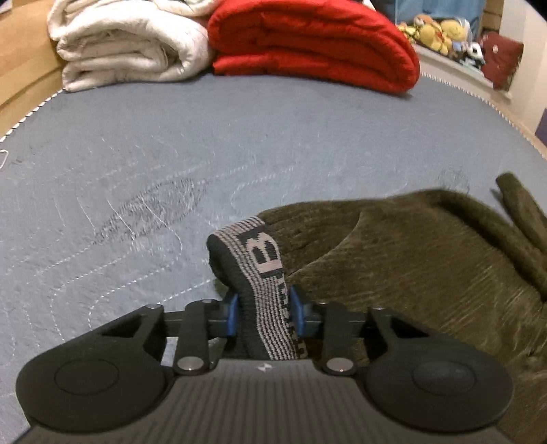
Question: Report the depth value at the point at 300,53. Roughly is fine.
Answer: 21 inches

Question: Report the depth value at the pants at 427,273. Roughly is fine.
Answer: 8 inches

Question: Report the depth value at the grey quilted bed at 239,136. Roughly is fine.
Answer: 14 inches

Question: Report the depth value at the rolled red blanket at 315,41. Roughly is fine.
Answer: 19 inches

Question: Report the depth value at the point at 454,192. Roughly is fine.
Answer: 10 inches

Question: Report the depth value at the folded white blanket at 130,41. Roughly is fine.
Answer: 18 inches

